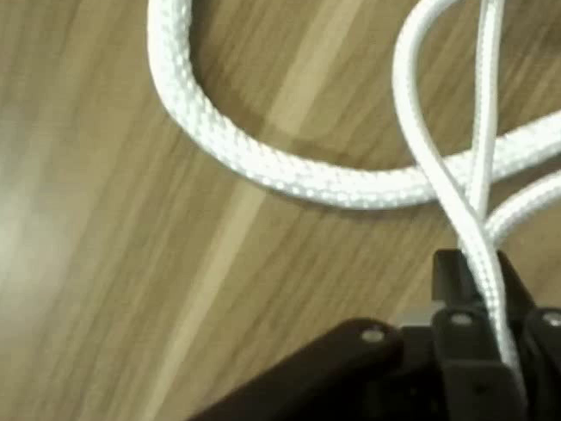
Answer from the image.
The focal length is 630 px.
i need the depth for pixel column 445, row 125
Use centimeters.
21.9 centimeters.
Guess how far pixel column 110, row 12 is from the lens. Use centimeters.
22.7 centimeters.
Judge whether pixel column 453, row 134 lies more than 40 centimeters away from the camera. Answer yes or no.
No.
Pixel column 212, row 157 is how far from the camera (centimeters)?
23.7 centimeters.
